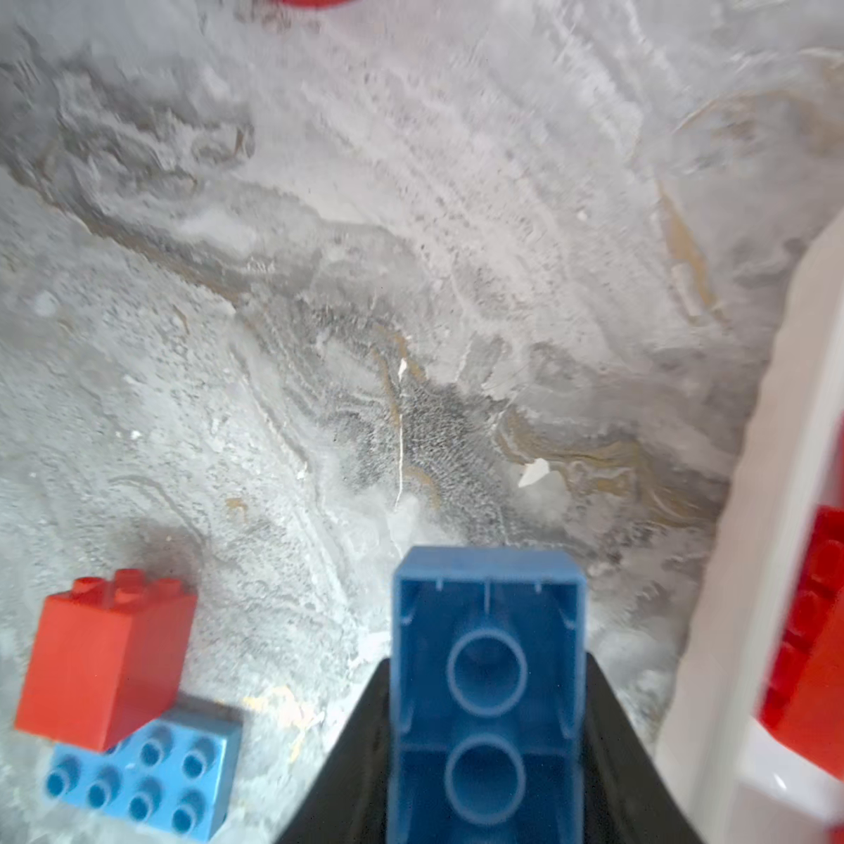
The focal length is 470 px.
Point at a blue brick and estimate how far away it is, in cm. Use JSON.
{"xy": [491, 608], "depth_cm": 8.2}
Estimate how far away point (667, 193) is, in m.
0.180
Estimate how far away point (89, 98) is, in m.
0.213
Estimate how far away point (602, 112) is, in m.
0.187
